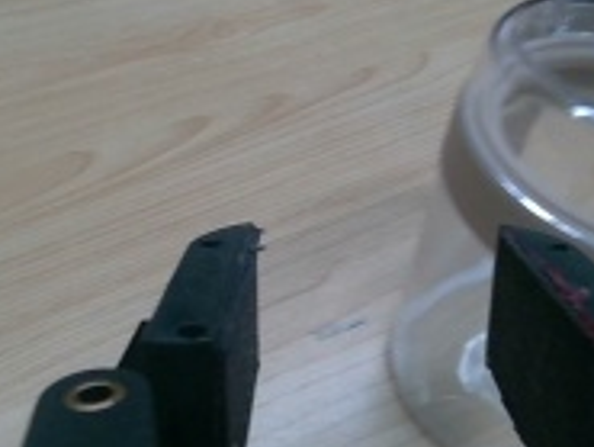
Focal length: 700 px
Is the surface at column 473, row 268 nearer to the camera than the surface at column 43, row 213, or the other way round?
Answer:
the surface at column 473, row 268
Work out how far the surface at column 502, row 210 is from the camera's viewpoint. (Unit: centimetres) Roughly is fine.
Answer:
about 14 cm
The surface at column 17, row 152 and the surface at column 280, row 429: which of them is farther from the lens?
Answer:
the surface at column 17, row 152
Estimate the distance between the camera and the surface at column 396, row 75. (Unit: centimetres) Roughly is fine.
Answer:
about 32 cm
